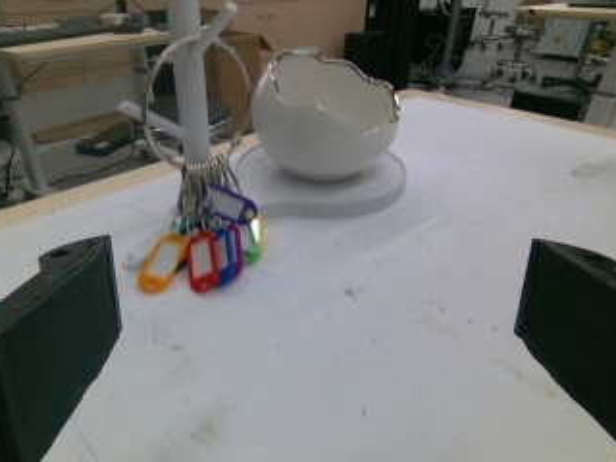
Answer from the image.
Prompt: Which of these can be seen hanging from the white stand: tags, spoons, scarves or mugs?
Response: Tags

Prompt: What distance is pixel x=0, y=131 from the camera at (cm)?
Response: The distance from the camera to pixel x=0, y=131 is 207.5 centimetres.

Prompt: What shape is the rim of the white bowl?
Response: Wavy and jagged

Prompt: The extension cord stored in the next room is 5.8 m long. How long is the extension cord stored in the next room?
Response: The extension cord is 5.8 m long.

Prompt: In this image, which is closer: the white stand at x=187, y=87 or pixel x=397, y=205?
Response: Between pixel x=397, y=205 and the white stand at x=187, y=87, the nearer to the camera turns out to be the white stand at x=187, y=87.

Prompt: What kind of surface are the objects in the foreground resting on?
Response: A white tabletop

